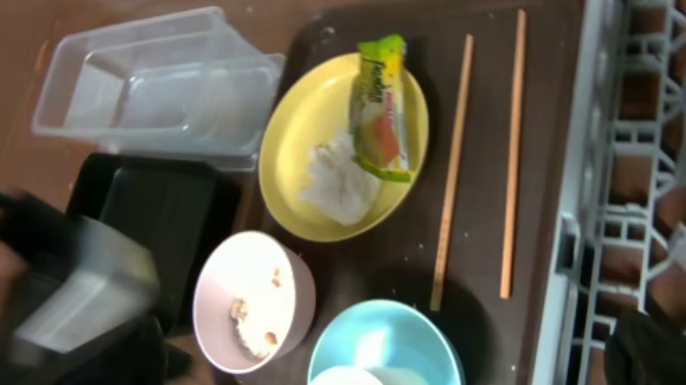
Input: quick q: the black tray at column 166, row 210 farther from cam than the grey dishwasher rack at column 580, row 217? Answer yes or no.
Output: yes
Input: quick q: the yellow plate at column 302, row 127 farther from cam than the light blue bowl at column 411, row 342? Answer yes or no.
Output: yes
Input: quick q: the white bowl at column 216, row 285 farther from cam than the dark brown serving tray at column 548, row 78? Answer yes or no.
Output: yes
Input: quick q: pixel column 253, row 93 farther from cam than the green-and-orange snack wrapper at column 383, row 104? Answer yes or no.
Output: yes
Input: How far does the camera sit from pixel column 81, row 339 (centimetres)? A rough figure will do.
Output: 19 cm
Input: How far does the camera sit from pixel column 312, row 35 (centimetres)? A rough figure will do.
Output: 50 cm
